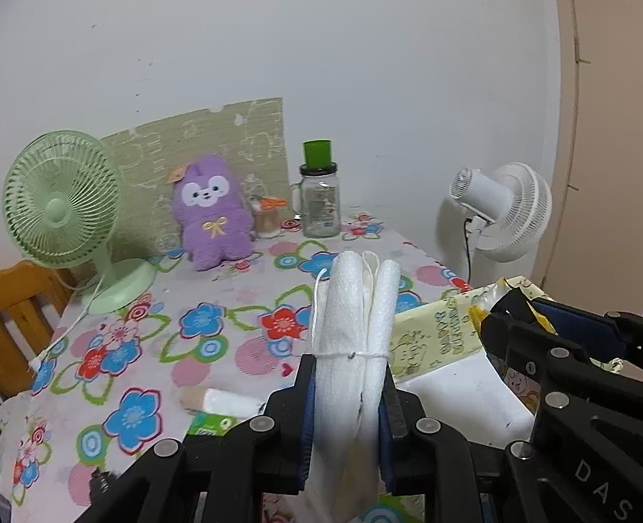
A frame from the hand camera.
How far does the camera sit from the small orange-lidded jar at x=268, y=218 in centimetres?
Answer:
62.5 centimeters.
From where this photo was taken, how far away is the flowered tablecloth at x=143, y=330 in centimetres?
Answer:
41.6 centimeters.
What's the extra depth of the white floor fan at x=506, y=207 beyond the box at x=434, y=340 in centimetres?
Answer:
43.7 centimeters.
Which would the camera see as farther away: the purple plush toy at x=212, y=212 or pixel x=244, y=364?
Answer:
The purple plush toy at x=212, y=212.
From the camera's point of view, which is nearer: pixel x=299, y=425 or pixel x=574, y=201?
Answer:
Pixel x=299, y=425.
